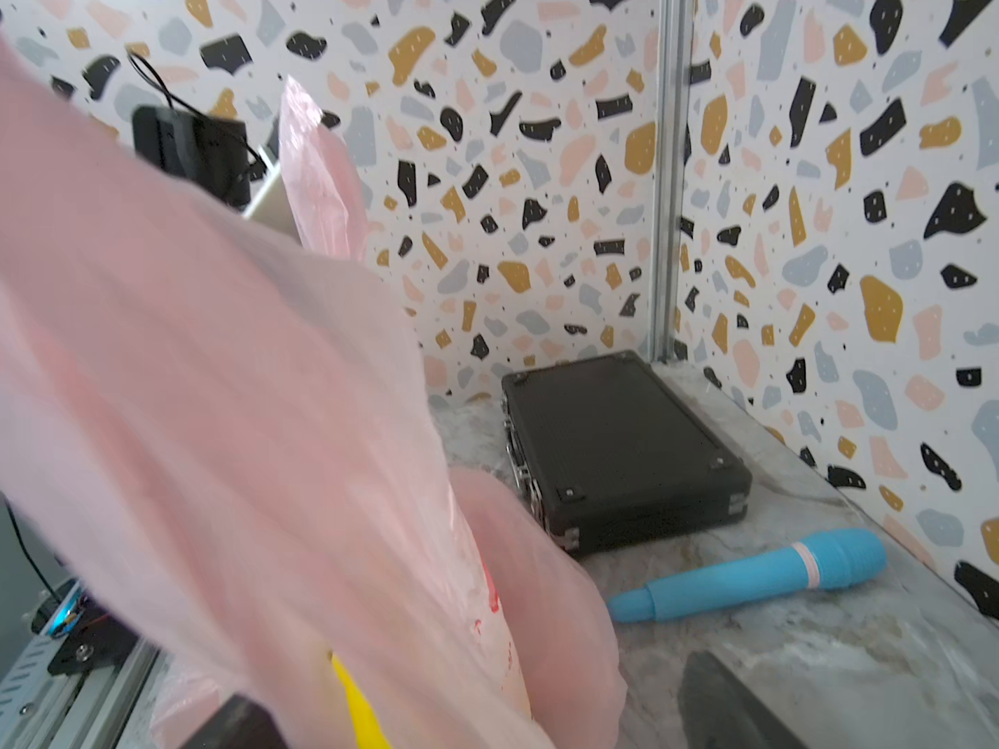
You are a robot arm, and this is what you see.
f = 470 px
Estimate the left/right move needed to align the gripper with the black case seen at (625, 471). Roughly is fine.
Right: 5 inches.
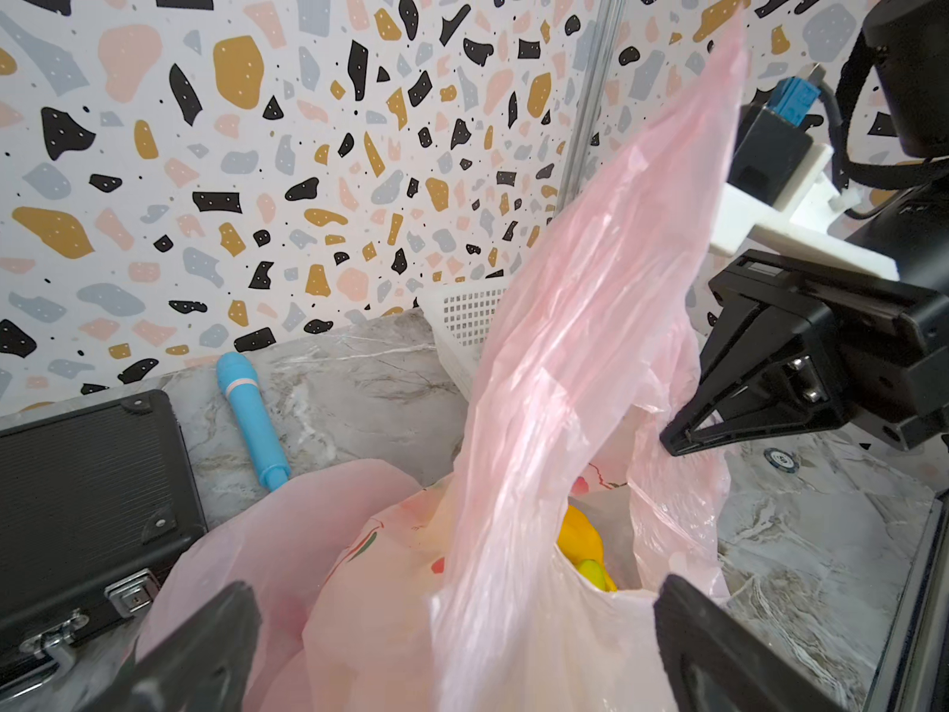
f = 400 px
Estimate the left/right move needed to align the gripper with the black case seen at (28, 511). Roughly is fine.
Left: 13 inches.
